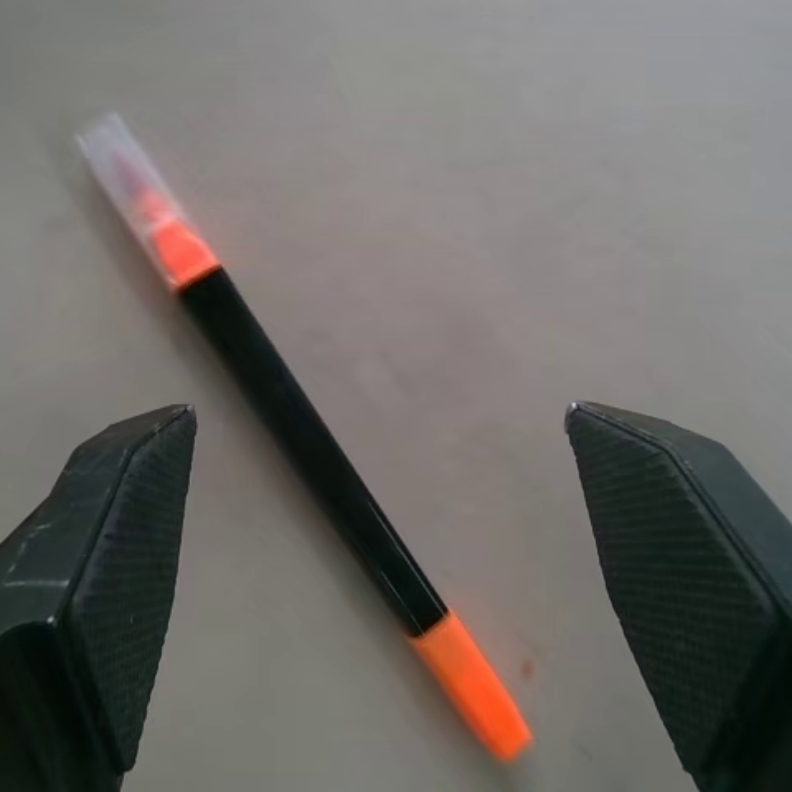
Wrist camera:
[INFO] the orange-capped pen at column 193, row 273 size along longest axis: 15.5 centimeters
[INFO] the orange-capped pen at column 193, row 273 observed depth: 13.4 centimeters
